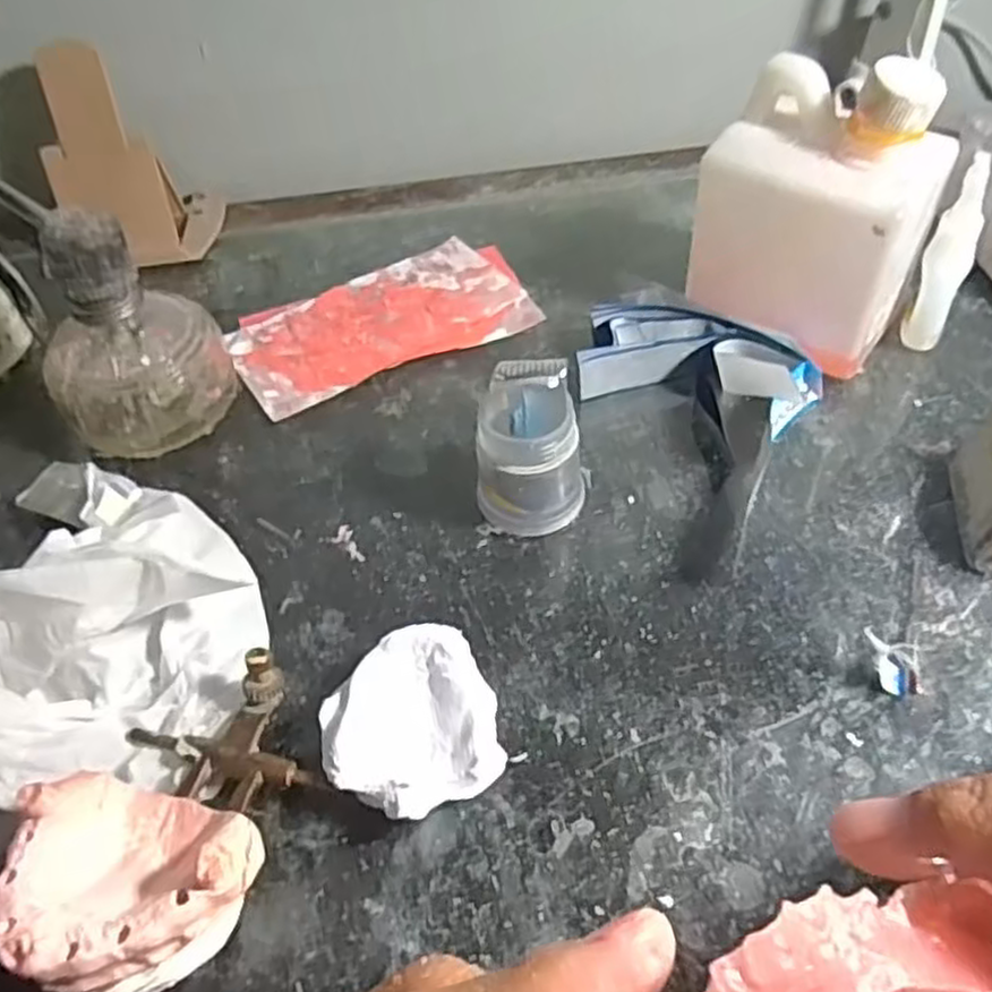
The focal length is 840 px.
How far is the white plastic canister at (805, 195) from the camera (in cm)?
37.0
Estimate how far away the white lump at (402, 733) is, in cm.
27.8
